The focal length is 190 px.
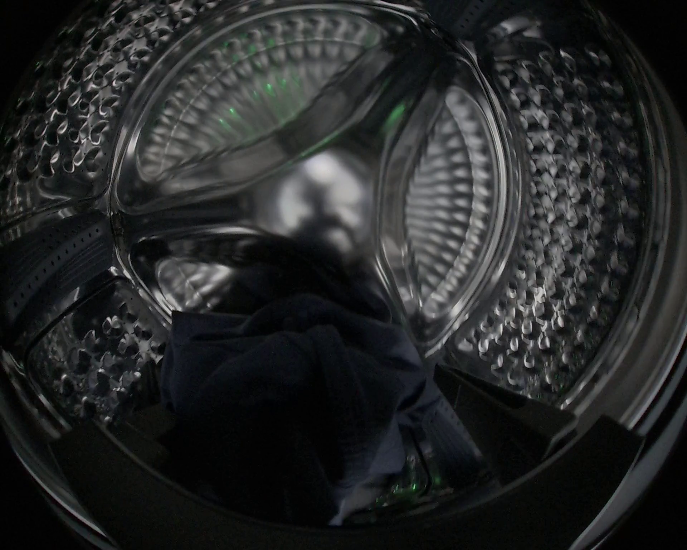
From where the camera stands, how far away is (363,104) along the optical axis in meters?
0.107

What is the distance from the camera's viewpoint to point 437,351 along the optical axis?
23.3 cm

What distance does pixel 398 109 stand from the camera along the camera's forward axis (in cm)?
11.2

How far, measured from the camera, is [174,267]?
0.154m
